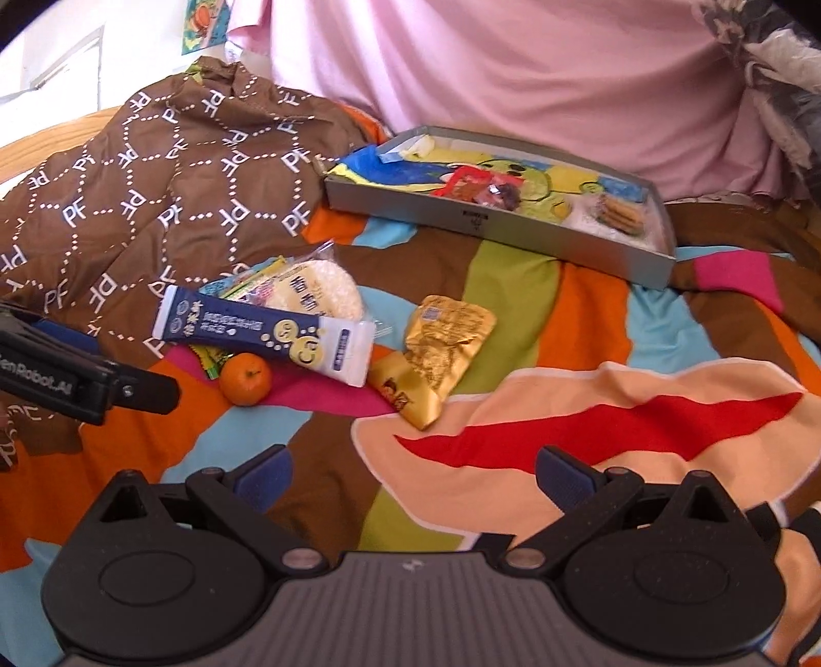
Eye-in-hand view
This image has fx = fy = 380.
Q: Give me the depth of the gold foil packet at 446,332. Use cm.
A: 27.8
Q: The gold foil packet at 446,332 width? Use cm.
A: 5.2
